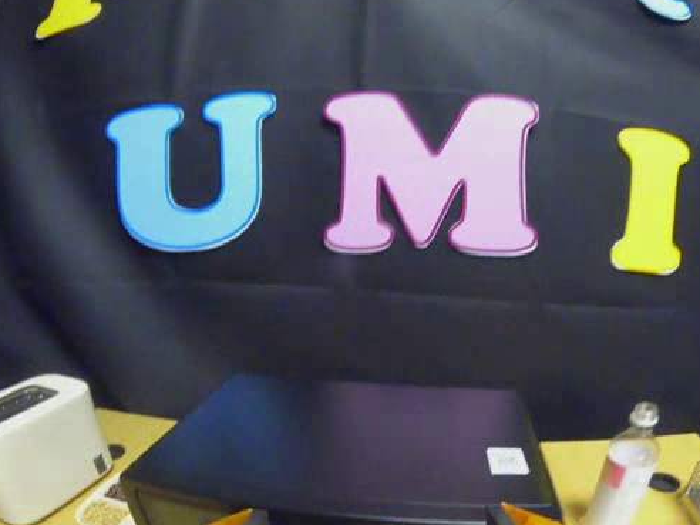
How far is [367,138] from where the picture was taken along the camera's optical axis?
807mm

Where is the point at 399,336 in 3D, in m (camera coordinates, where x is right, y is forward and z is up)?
(0.089, 0.829, -0.152)

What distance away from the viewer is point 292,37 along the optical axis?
2.628ft

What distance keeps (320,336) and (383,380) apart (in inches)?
5.92

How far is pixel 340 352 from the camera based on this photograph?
83.7 cm

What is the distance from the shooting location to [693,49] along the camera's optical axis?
2.436 ft

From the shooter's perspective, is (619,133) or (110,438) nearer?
(110,438)

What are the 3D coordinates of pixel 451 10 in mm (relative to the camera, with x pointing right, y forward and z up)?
(187, 778, 580)

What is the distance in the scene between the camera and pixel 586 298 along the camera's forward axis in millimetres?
803

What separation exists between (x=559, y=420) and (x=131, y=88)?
1168mm

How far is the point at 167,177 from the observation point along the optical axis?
32.66 inches

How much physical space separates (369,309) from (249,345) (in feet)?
0.78

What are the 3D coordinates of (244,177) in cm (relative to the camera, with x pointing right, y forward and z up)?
(-19.1, 82.3, 18.2)

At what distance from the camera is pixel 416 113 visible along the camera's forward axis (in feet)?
2.62

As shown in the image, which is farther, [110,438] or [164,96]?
[164,96]

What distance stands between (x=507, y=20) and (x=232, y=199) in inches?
26.36

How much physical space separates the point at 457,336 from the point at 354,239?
273 mm

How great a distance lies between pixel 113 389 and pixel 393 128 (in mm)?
813

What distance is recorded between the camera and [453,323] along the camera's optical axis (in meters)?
0.82

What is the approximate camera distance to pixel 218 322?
33.30 inches
